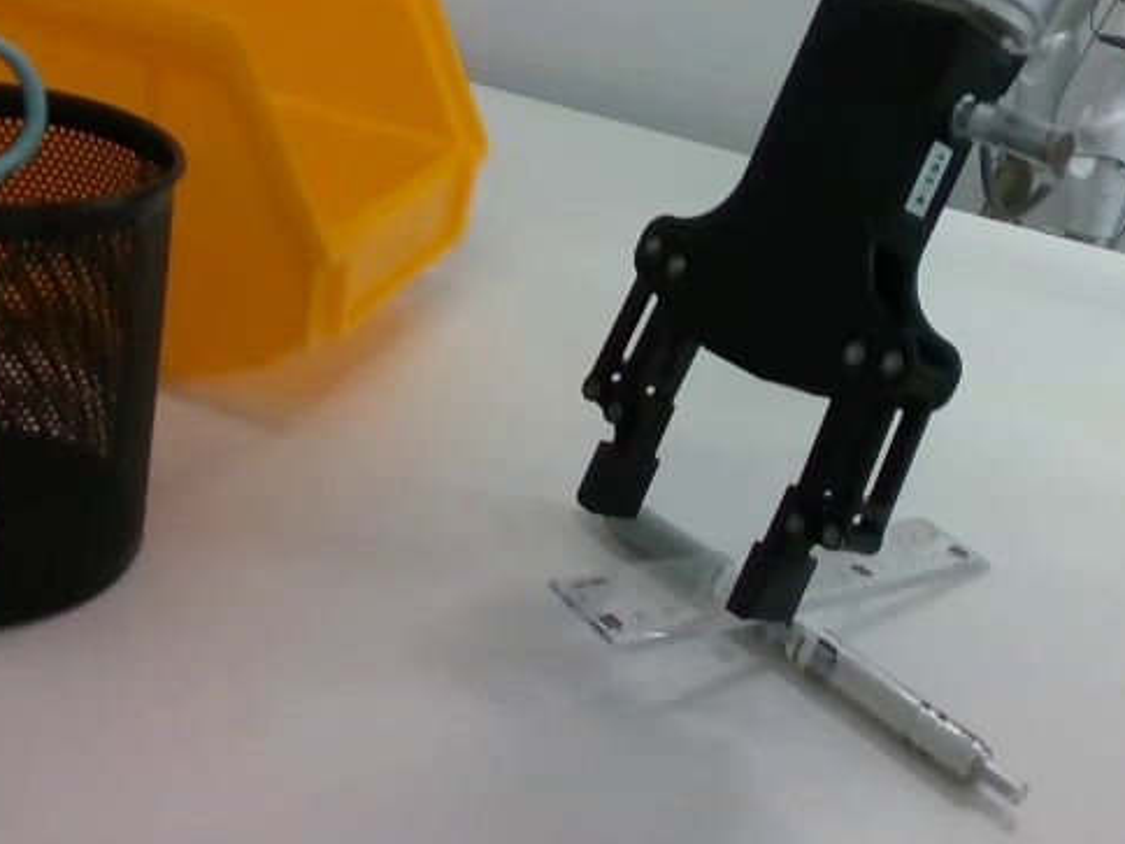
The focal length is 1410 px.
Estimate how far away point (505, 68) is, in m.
0.893
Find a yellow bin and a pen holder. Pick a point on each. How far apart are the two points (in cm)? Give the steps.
Yellow bin: pixel (294, 56), depth ≈ 53.2 cm
Pen holder: pixel (52, 268), depth ≈ 29.6 cm
Offset in the image plane ≈ 8.5 cm
Depth offset = 53.2 − 29.6 = 23.6 cm
Total distance = √(offset in the image plane² + depth offset²) = √(8.5² + 23.6²) = 25.1 cm
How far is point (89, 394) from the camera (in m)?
0.317
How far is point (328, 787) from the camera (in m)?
0.300
